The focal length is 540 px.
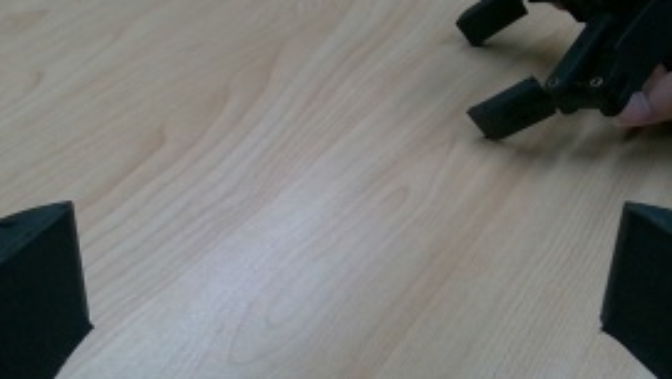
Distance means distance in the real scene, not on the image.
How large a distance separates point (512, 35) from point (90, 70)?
0.937 ft

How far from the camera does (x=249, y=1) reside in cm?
39.7

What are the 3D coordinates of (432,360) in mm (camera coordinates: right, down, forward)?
(38, 69, 221)

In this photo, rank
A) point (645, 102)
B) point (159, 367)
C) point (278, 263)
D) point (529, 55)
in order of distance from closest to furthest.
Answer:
point (159, 367) < point (278, 263) < point (645, 102) < point (529, 55)

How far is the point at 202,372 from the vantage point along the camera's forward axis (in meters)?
0.21

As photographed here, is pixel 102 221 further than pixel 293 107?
No

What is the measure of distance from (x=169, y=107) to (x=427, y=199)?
6.16 inches

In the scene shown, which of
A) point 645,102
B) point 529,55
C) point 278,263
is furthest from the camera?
point 529,55

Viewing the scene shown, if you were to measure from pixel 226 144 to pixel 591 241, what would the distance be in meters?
0.19

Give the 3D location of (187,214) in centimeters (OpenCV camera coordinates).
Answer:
(-7.3, 1.2, 25.8)

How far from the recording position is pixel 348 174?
286 millimetres

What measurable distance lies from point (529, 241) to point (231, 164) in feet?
0.51

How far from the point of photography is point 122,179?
0.27 m

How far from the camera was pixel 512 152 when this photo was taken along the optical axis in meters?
0.31

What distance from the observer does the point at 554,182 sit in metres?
0.29

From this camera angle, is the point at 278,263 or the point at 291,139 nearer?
the point at 278,263

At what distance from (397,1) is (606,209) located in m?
0.22

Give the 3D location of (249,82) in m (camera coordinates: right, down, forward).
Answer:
(-0.054, -0.066, 0.332)

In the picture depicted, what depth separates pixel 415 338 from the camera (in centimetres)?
22.7

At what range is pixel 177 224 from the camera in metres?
0.25

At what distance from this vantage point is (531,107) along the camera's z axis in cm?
28.8

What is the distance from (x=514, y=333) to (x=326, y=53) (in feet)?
0.70
